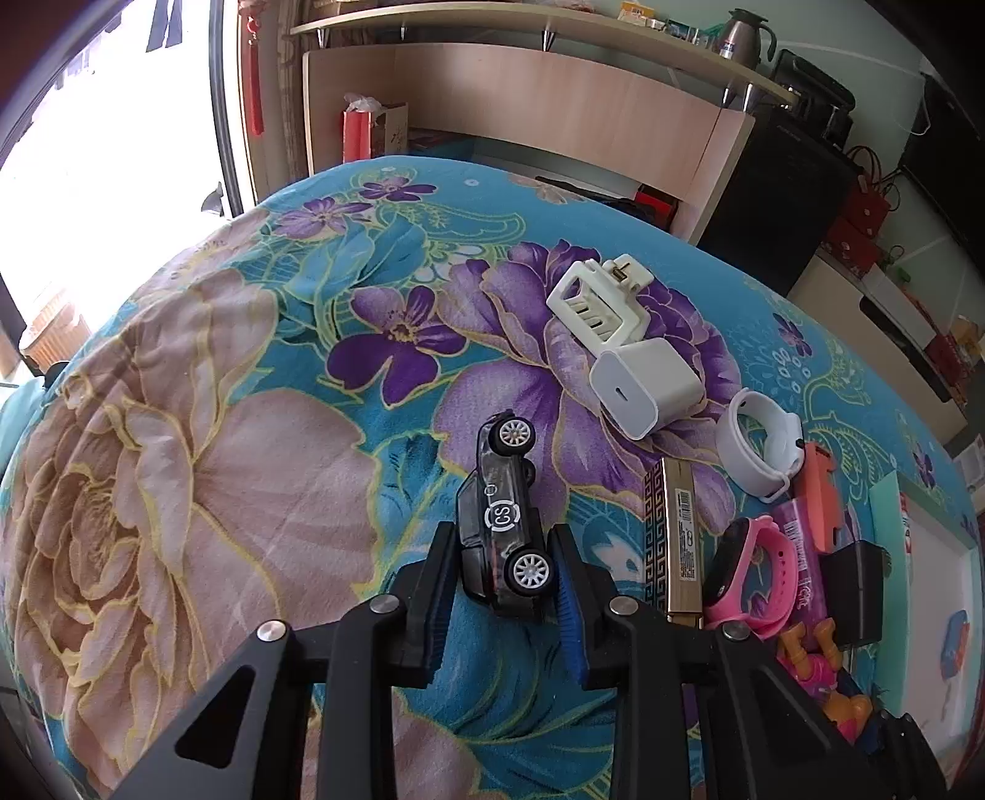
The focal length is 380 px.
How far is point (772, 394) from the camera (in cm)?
20.3
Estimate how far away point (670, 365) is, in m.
0.167
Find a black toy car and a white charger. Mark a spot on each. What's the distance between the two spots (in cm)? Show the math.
Black toy car: pixel (508, 568), depth: about 9.9 cm
White charger: pixel (644, 384), depth: about 15.5 cm
Gap in the image plane: about 8.4 cm
Depth gap = 15.5 - 9.9 = 5.6 cm
Distance = sqrt(gap in the image plane^2 + depth gap^2) = sqrt(8.4^2 + 5.6^2) = 10.1 cm
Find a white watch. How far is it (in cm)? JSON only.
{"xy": [764, 476], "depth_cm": 14.8}
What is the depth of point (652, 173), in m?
0.983
